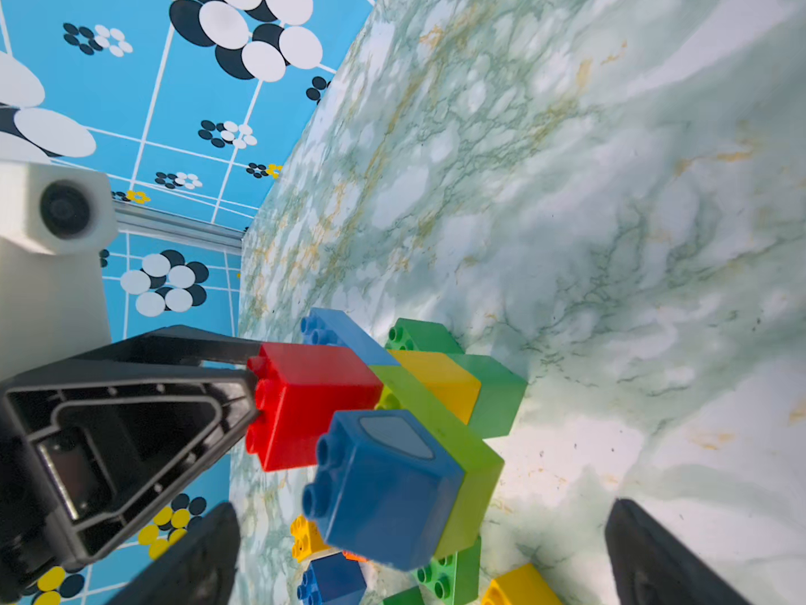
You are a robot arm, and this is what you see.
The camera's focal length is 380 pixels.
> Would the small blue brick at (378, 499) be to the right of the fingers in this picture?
No
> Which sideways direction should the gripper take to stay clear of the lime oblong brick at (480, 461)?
Left
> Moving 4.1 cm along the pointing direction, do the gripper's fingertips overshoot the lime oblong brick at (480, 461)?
Yes
